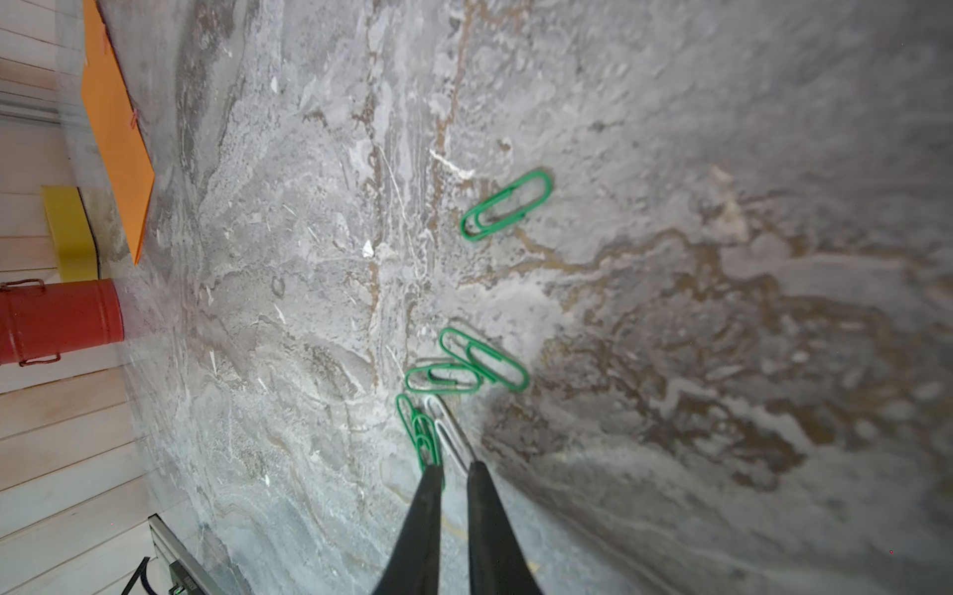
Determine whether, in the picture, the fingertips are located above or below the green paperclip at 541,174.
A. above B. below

B

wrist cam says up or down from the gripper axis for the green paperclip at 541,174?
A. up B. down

A

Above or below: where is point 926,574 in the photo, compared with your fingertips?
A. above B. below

B

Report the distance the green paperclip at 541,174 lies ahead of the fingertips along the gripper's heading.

21 mm

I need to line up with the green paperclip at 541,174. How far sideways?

right: 19 mm

